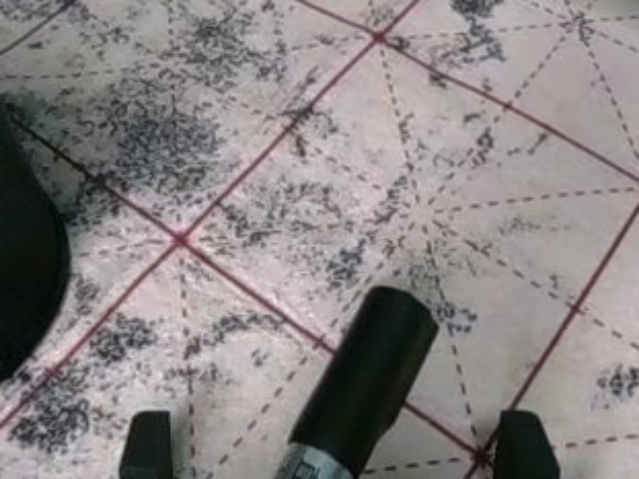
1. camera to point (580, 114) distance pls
25 centimetres
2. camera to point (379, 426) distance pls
19 centimetres
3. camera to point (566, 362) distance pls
21 centimetres
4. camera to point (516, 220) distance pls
23 centimetres
